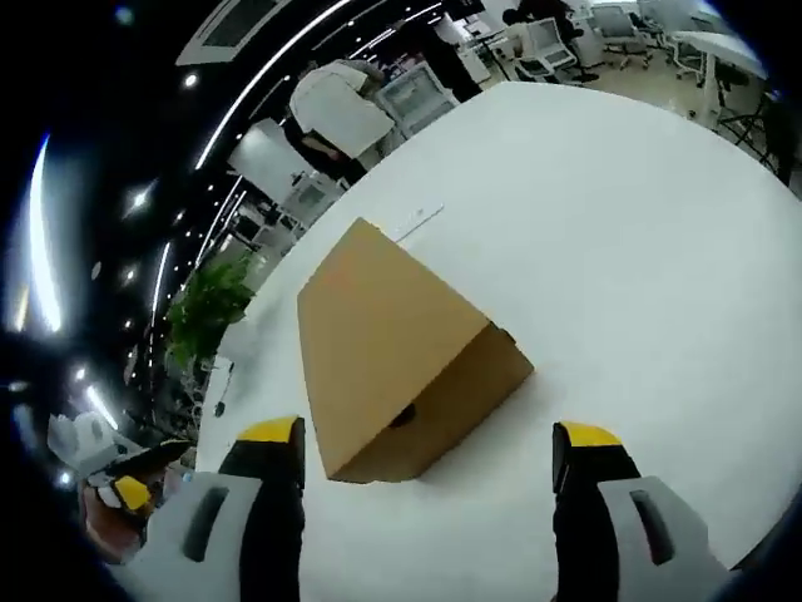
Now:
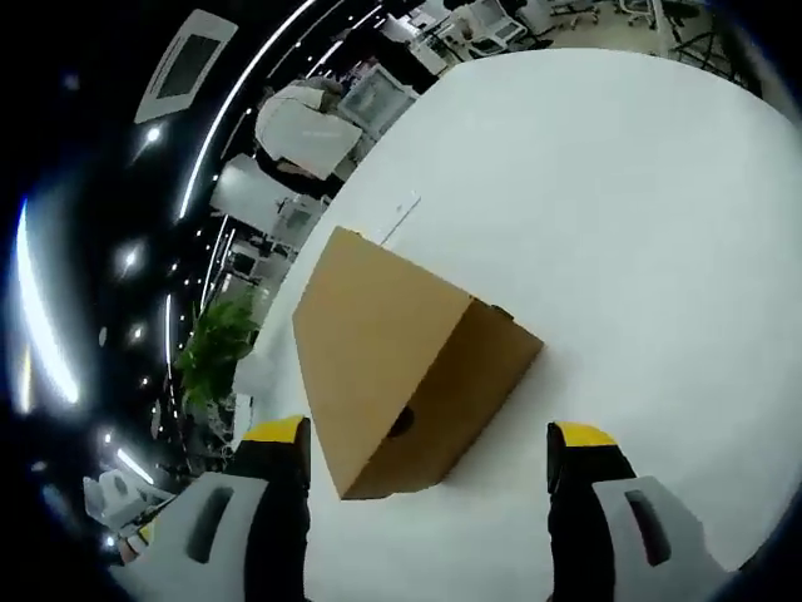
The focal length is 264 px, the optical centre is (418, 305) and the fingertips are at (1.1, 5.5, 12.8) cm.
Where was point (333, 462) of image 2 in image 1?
[325, 444]
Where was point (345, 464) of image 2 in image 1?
[337, 448]
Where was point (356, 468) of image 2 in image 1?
[348, 454]
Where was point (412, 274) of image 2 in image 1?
[428, 281]
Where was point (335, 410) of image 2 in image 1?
[332, 401]
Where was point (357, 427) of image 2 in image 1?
[358, 415]
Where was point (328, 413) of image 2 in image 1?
[325, 402]
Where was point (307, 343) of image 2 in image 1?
[312, 325]
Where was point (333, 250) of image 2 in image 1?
[352, 240]
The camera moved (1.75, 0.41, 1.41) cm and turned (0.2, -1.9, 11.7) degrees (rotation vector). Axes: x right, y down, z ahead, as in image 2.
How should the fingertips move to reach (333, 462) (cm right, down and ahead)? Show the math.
In image 1: (325, 444)
Lens distortion: too large to triangulate
Estimated depth ≈ 15.3 cm
Right of the camera ≈ -5.9 cm
Down from the camera ≈ 10.9 cm
Offset = (right, down, depth) − fingertips = (-5.9, 10.9, 15.3) − (1.1, 5.5, 12.8) = (-7.0, 5.4, 2.5) cm
Between the fingers? no
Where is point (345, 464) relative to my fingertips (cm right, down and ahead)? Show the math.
In image 1: (337, 448)
Lens distortion: too large to triangulate
Estimated depth ≈ 14.2 cm
Right of the camera ≈ -4.7 cm
Down from the camera ≈ 10.2 cm
Offset = (right, down, depth) − fingertips = (-4.7, 10.2, 14.2) − (1.1, 5.5, 12.8) = (-5.8, 4.7, 1.4) cm
Between the fingers? no
